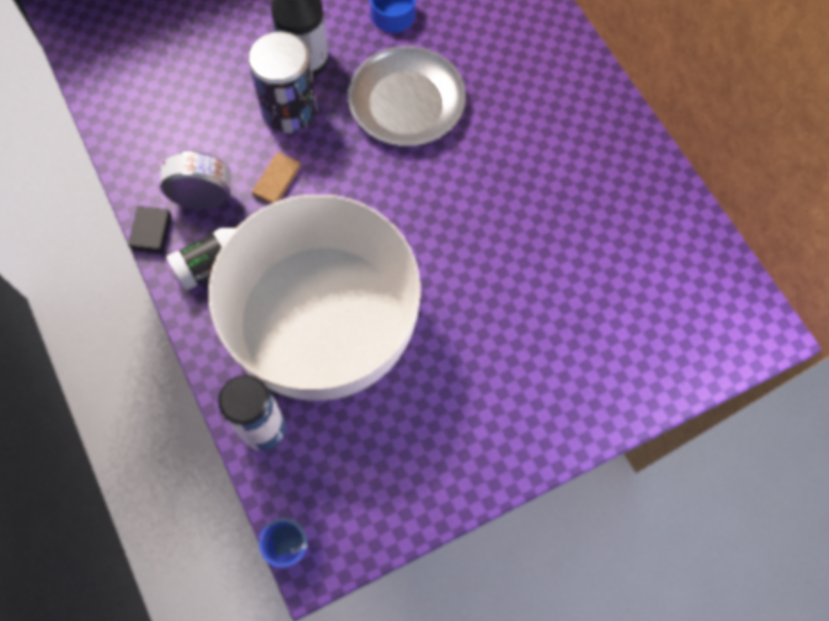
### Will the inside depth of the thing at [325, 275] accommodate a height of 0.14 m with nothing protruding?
nope

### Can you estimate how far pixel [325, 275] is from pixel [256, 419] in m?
0.25

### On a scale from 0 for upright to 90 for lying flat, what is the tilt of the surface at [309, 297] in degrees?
90

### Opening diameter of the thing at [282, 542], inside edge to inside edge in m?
0.04

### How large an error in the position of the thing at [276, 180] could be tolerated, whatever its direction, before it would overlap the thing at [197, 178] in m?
0.03

